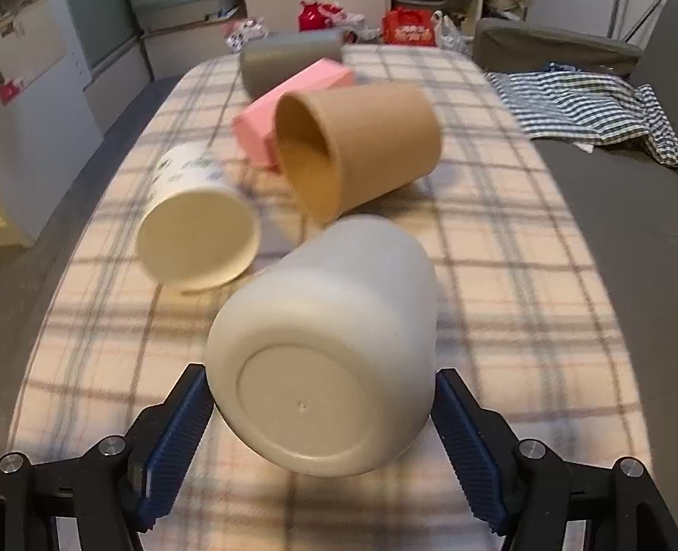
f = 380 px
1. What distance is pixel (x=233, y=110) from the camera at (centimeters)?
35.3 cm
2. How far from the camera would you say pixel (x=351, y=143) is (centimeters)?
19.4 cm
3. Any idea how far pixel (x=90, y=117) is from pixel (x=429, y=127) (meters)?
1.522 m
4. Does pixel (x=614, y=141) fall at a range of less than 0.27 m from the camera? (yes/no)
No
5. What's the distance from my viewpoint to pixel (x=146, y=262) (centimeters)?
19.1 cm
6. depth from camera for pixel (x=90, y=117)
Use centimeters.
117.7 cm
